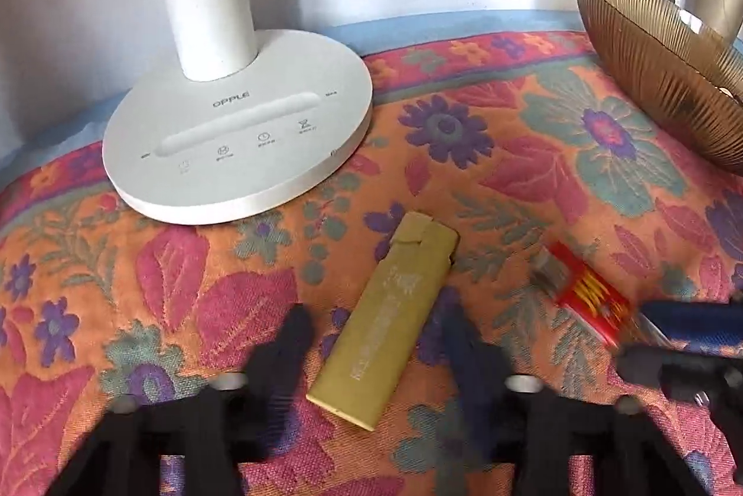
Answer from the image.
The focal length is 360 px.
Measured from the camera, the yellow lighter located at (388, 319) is 11.3 centimeters away.
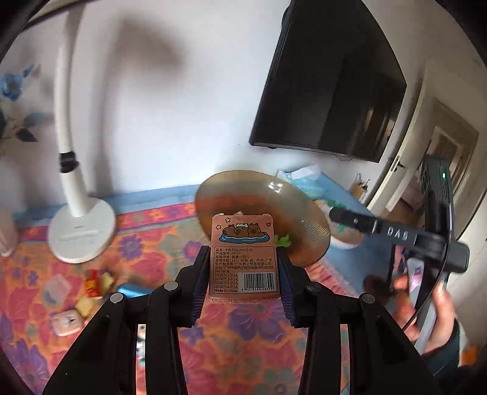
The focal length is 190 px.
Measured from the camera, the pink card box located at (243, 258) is 10.4 centimeters away.
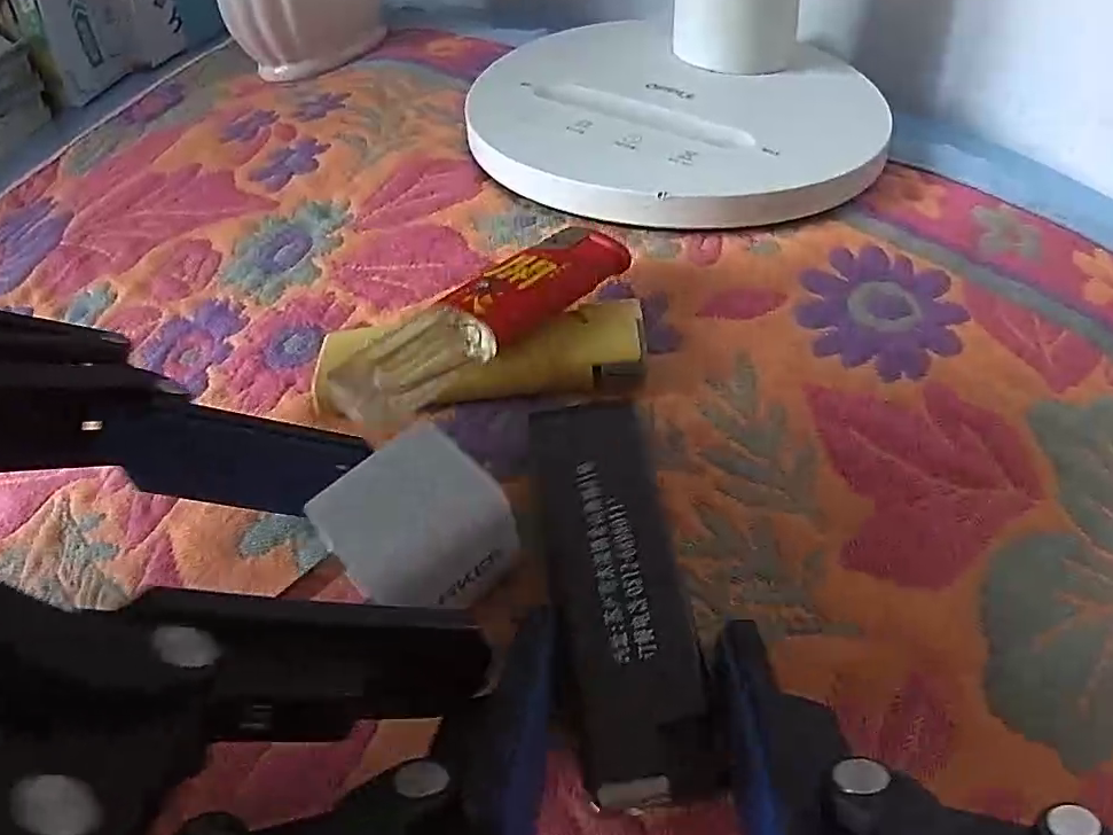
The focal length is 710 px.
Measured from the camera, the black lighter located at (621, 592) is 12.0 centimeters away.
